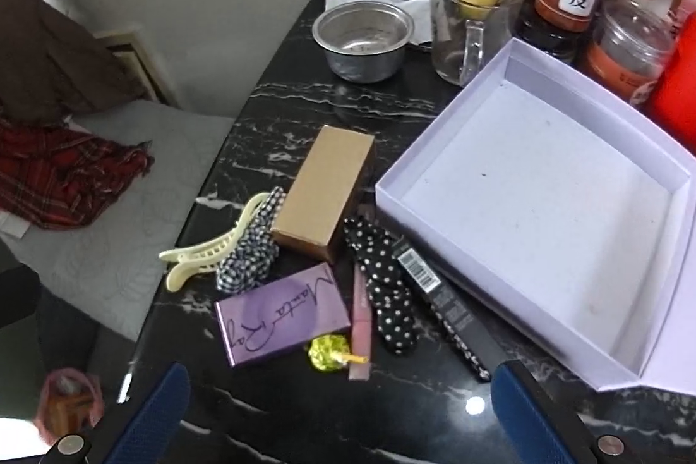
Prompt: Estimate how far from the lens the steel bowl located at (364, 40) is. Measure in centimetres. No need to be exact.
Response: It's about 38 centimetres away.

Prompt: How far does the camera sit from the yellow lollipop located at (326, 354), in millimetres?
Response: About 247 millimetres.

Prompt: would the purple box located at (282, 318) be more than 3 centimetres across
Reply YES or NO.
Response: YES

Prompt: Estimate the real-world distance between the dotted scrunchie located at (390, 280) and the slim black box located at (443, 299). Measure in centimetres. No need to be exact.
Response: Close to 4 centimetres.

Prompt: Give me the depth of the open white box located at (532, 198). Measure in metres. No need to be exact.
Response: Close to 0.30 metres.

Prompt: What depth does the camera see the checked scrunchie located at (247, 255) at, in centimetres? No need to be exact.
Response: I'd say 28 centimetres.

